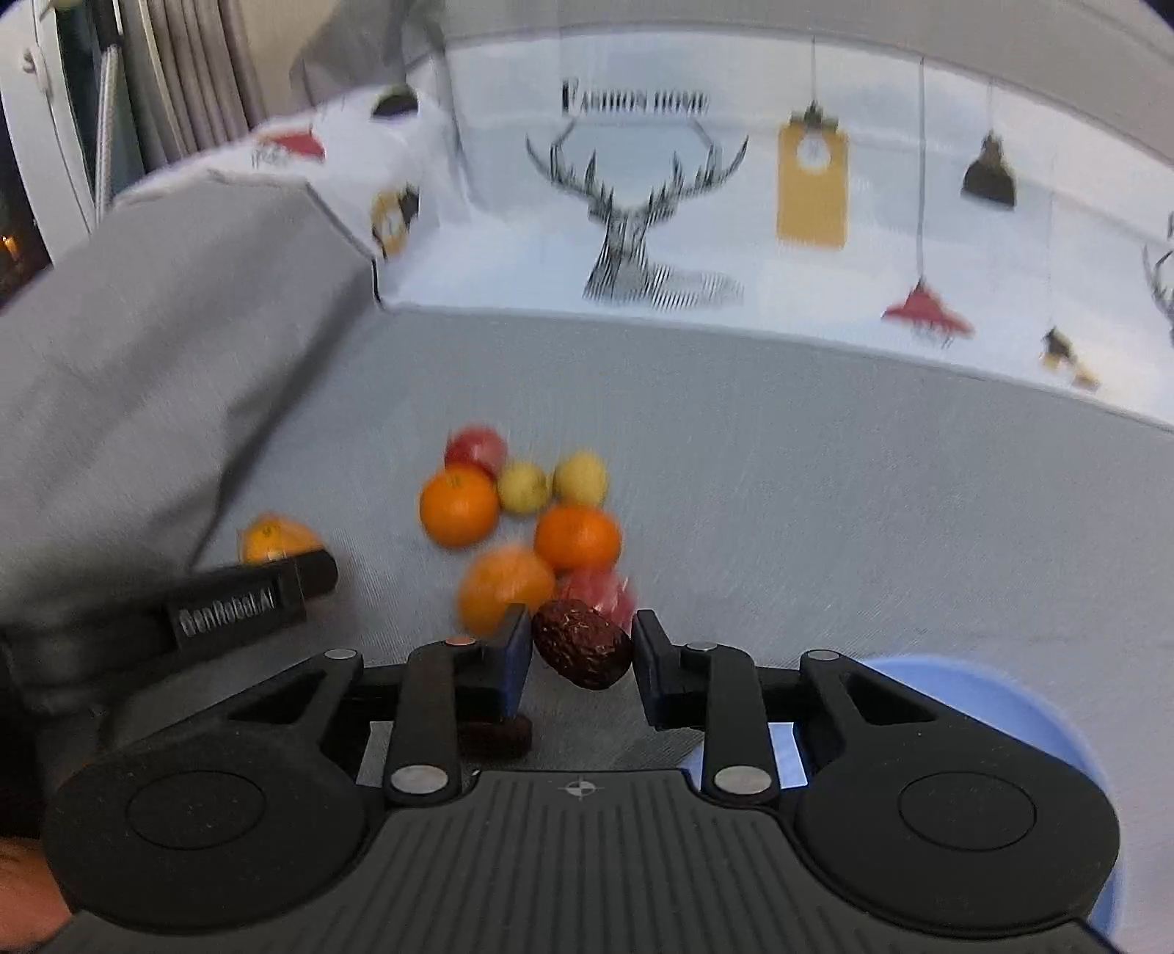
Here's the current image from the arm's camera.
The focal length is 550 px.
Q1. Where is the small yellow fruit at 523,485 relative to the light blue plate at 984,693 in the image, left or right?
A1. left

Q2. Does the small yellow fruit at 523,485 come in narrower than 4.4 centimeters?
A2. yes

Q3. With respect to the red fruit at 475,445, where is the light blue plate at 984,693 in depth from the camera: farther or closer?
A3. closer

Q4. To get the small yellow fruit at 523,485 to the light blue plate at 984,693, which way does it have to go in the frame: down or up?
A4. down

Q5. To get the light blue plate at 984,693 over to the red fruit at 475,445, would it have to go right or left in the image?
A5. left

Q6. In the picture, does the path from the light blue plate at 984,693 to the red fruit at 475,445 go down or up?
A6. up

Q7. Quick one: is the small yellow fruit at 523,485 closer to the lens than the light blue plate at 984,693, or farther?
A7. farther

